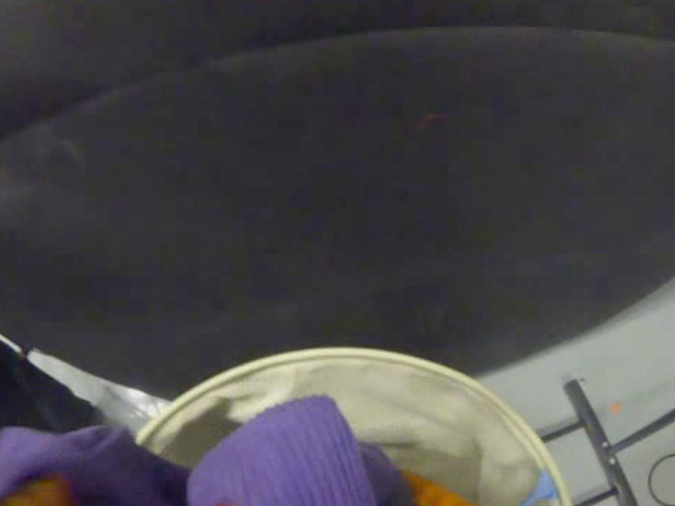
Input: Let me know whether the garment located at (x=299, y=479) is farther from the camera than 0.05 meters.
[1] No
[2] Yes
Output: 2
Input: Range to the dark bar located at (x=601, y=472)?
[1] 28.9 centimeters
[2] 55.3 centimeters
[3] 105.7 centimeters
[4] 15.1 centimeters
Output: 2
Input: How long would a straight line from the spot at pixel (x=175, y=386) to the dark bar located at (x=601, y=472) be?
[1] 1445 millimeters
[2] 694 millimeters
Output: 2
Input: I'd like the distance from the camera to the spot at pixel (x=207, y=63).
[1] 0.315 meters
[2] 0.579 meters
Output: 1
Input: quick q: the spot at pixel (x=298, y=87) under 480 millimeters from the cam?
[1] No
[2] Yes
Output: 2
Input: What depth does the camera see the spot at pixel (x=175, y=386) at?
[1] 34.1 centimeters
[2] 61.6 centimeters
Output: 2
